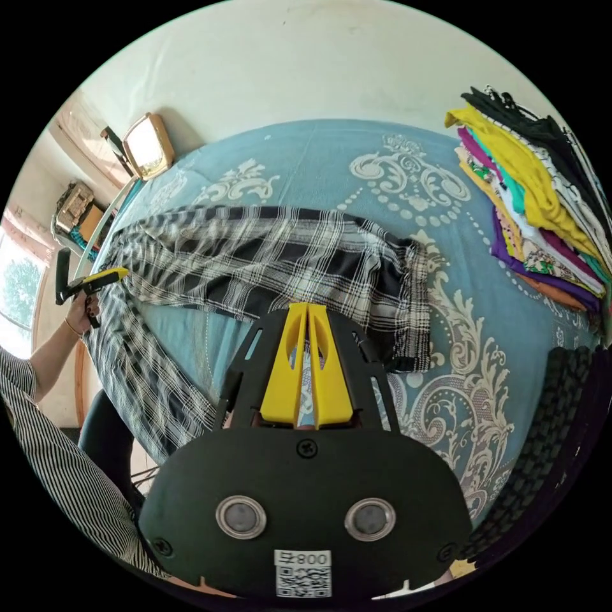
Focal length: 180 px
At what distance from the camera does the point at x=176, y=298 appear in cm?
Roughly 35.2 cm from the viewpoint.
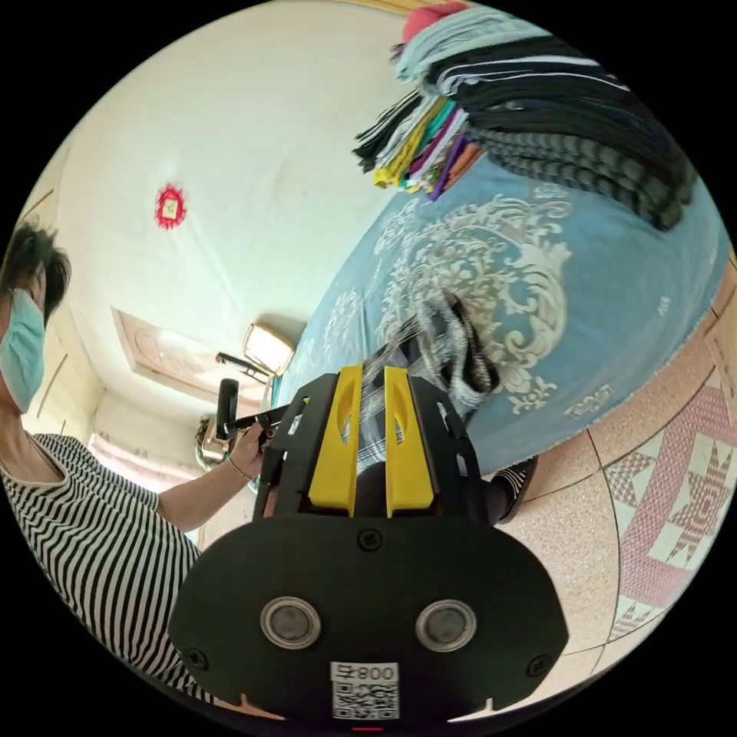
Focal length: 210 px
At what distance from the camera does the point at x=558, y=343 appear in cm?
Roughly 21.6 cm from the viewpoint.
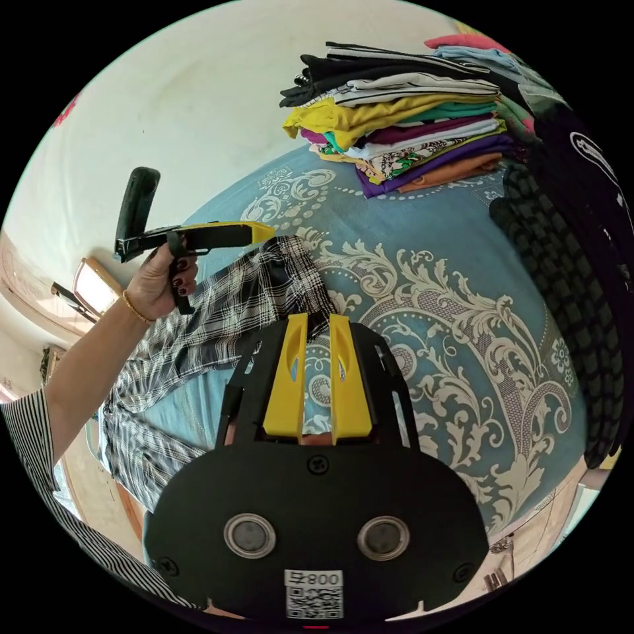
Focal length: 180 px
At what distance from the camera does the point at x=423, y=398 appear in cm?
Roughly 19.4 cm from the viewpoint.
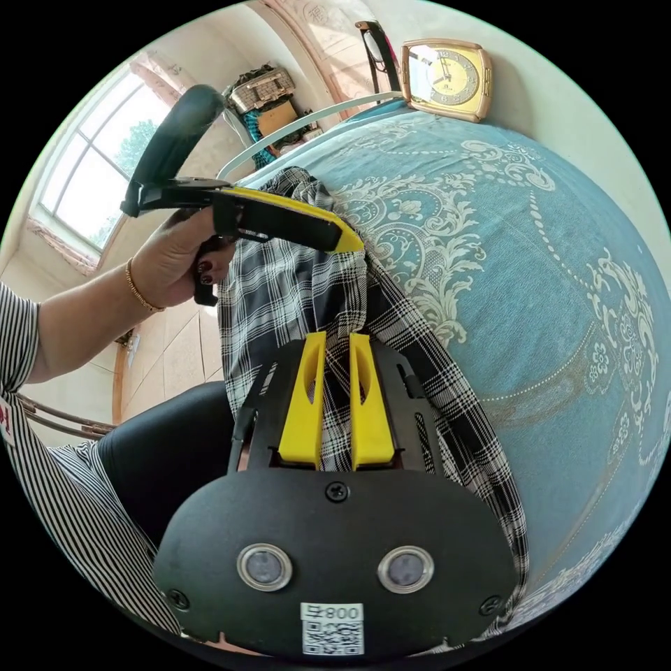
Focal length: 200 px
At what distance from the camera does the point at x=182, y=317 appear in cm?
Roughly 128.4 cm from the viewpoint.
